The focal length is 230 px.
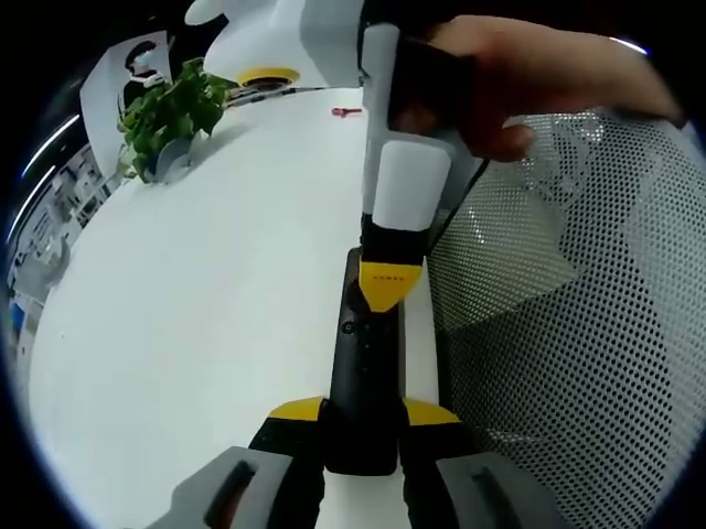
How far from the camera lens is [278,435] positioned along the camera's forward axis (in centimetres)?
7.0

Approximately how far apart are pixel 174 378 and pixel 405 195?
0.656 ft

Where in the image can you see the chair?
[574, 331]

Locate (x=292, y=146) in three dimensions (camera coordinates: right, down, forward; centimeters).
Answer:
(-13.3, -25.1, 36.0)

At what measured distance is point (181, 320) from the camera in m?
0.156

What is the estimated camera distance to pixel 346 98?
0.683m

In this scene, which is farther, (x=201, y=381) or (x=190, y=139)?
(x=190, y=139)

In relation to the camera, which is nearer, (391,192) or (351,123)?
(391,192)

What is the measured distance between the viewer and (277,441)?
67 mm

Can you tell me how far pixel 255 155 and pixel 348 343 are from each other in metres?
0.394

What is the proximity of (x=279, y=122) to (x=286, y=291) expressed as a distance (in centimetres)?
56.8

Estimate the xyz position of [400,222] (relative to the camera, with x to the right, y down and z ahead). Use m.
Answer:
(0.012, -0.020, 0.076)

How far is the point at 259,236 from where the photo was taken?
212 millimetres

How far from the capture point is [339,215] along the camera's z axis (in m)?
0.225

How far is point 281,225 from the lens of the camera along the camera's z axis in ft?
0.723

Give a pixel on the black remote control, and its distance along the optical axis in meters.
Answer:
(367,364), 0.113 meters

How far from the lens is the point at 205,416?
0.113 metres

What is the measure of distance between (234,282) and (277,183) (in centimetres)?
16.2

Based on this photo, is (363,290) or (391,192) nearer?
(391,192)
